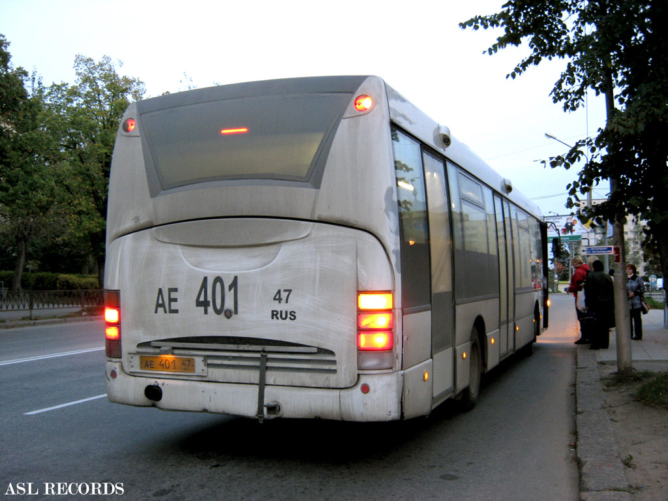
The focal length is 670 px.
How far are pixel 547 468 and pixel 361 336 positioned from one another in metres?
2.03

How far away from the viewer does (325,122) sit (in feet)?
17.4

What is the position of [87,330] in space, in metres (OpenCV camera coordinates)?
(-7.59, 2.46, 20.73)

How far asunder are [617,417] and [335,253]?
12.7 ft

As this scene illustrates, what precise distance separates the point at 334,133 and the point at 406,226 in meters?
0.95

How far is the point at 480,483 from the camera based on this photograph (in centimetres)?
512

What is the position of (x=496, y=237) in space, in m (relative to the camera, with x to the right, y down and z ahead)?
(2.28, -0.19, 9.48)

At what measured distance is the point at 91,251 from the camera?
148 ft

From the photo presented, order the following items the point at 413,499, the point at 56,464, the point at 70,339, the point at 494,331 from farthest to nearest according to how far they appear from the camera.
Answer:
the point at 70,339 > the point at 494,331 > the point at 56,464 > the point at 413,499

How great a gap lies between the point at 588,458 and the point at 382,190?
109 inches

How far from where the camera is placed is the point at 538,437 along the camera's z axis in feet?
22.1

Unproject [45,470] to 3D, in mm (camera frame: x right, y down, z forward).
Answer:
(-2312, 1763, 5398)

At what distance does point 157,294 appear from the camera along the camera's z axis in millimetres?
5621

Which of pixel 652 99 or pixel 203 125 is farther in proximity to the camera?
pixel 652 99

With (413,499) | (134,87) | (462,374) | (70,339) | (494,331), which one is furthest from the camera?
(134,87)

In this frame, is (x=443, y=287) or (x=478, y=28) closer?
(x=443, y=287)

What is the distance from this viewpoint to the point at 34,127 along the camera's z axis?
74.4ft

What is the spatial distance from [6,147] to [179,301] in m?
18.9

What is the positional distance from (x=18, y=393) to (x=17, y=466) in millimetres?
3808

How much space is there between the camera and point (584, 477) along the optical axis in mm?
5035

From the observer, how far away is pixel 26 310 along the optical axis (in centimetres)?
2408

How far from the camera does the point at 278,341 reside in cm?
523

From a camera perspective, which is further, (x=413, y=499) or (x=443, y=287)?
(x=443, y=287)
